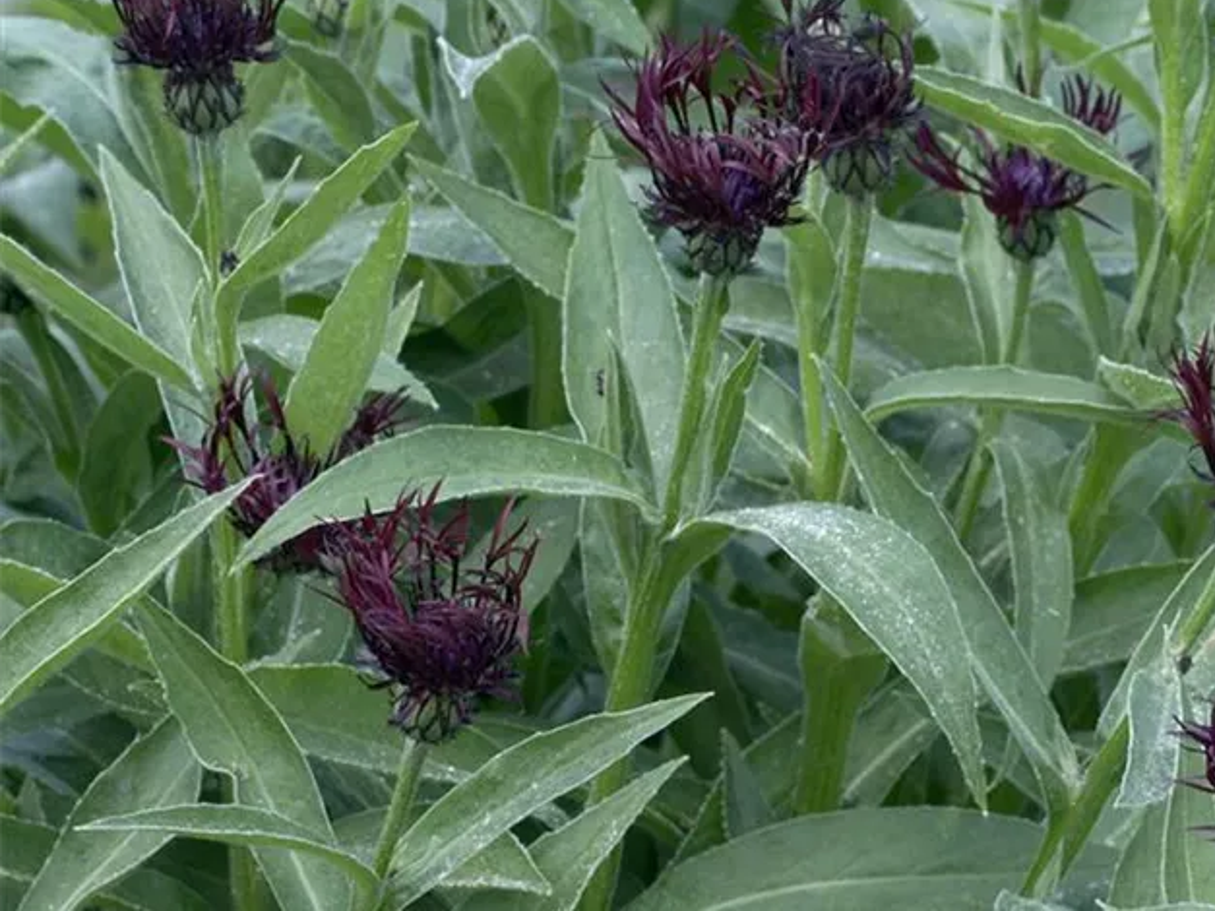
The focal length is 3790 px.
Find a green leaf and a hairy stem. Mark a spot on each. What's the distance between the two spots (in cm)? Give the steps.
Green leaf: at (965, 592), depth: about 71.6 cm
Hairy stem: at (995, 415), depth: about 80.5 cm
Gap in the image plane: about 3.5 cm
Depth gap = 80.5 - 71.6 = 8.9 cm
Total distance = sqrt(gap in the image plane^2 + depth gap^2) = sqrt(3.5^2 + 8.9^2) = 9.6 cm
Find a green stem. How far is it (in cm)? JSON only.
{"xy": [845, 340], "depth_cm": 73.4}
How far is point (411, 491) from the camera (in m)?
0.670
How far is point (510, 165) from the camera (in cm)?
85.2
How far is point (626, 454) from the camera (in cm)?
71.8
